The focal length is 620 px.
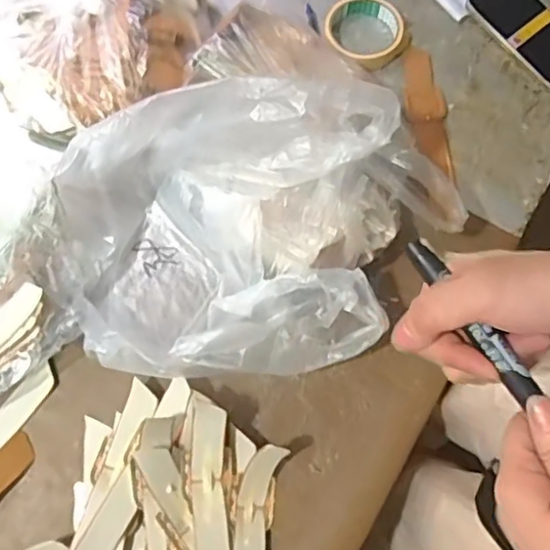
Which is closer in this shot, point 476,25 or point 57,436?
point 57,436

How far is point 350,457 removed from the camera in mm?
622

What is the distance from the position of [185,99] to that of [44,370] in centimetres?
30.6

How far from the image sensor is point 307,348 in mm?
590

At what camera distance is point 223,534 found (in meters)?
0.587

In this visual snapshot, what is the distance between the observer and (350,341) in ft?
1.950

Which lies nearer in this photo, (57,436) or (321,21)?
(57,436)

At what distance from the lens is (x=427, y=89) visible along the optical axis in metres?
0.712

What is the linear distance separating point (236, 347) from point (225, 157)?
192mm

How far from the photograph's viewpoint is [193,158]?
63.1 centimetres

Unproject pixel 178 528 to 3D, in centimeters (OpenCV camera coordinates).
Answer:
(-8.9, 22.9, 58.3)

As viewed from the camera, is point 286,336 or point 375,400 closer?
point 286,336

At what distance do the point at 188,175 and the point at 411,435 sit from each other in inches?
13.59

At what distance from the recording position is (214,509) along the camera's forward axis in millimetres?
590

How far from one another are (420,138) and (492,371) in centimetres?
43.1

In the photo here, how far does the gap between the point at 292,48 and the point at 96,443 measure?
0.470 m

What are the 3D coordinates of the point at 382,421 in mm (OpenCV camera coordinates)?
(106, 144, 631)

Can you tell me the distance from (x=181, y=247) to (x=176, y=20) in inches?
10.39

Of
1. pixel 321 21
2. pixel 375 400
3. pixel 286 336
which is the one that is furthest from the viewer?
pixel 321 21

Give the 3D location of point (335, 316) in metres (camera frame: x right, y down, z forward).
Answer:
(0.057, 0.038, 0.593)

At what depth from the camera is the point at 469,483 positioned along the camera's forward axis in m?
0.591

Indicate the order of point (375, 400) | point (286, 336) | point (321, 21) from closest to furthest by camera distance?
point (286, 336) < point (375, 400) < point (321, 21)

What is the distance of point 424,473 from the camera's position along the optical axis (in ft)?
2.212
